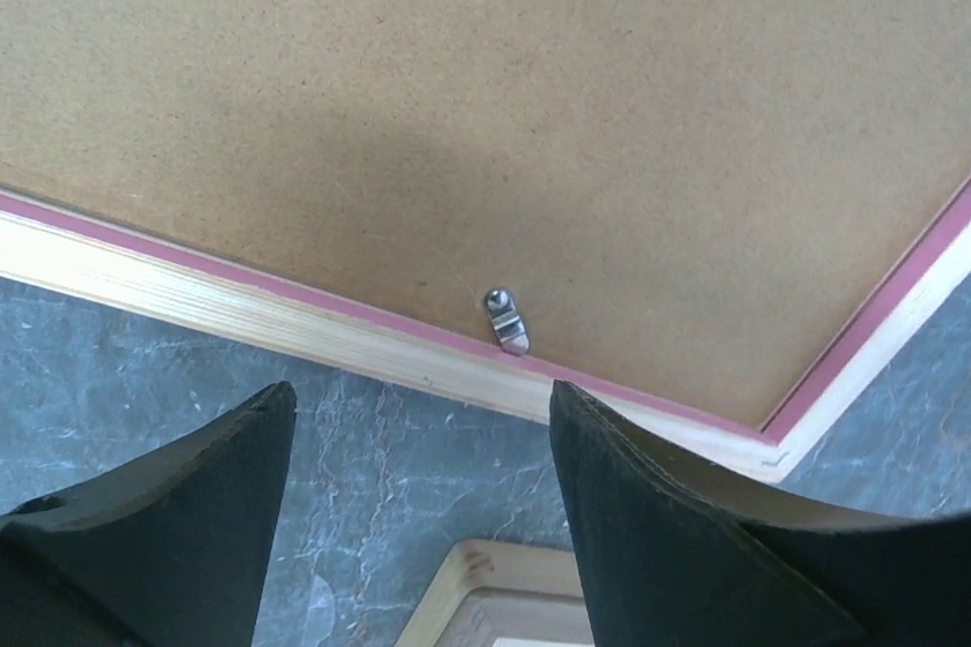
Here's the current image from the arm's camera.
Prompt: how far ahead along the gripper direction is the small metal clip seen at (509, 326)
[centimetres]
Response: roughly 2.5cm

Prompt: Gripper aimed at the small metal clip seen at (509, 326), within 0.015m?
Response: no

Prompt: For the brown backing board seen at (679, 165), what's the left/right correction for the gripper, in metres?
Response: right by 0.067m

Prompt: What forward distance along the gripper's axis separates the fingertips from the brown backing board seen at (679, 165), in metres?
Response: roughly 0.047m

